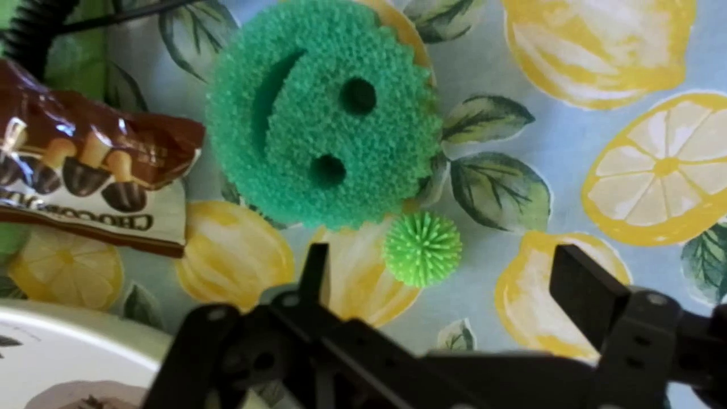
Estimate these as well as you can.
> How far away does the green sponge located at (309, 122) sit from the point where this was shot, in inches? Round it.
7
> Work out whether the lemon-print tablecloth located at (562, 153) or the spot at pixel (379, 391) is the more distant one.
lemon-print tablecloth located at (562, 153)
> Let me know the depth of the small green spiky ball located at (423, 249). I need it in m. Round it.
0.20
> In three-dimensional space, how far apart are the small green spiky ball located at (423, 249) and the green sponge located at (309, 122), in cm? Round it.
8
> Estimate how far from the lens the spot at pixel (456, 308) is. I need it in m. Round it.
0.24
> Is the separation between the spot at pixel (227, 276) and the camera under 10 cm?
no
